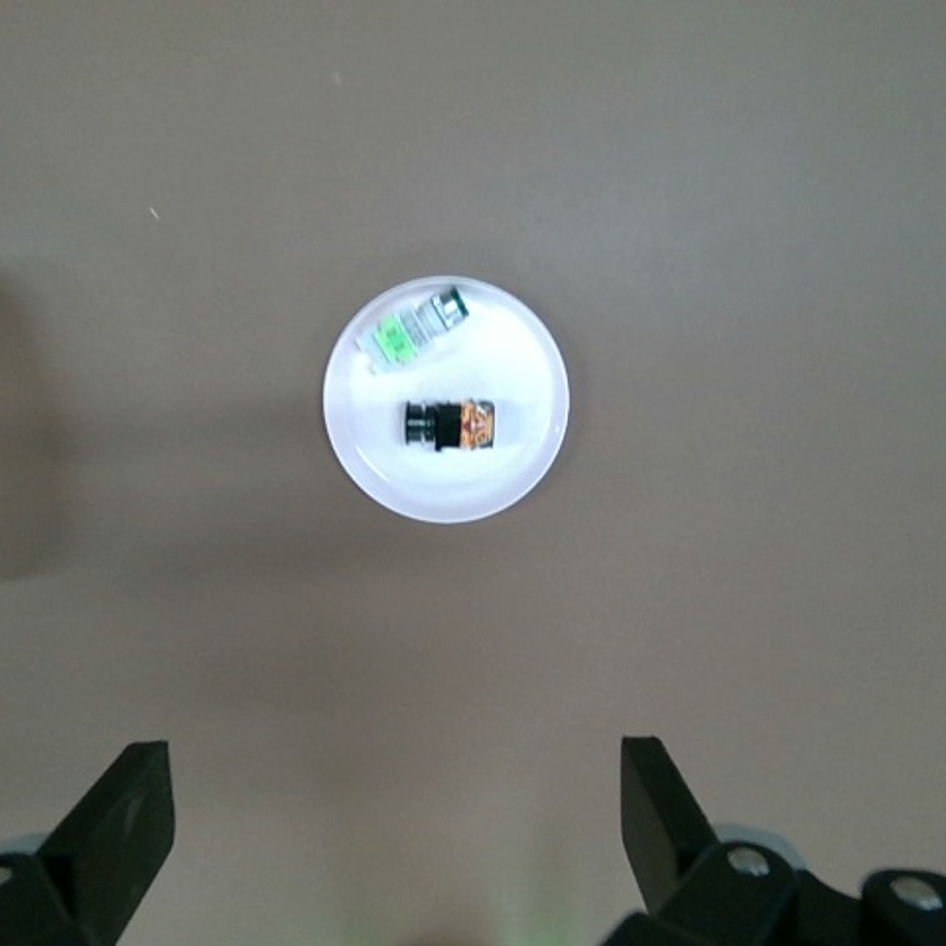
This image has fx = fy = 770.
> How should I move — left/right, up/down — so the gripper aims at the switch at pixel (x=450, y=420)? Say it as you would aloud.
Two centimetres to the right and five centimetres up.
> Along the gripper's pointing direction, how far is the fingertip plane from the switch at pixel (x=450, y=420)? Say it as you would aloud.
Forty-one centimetres.
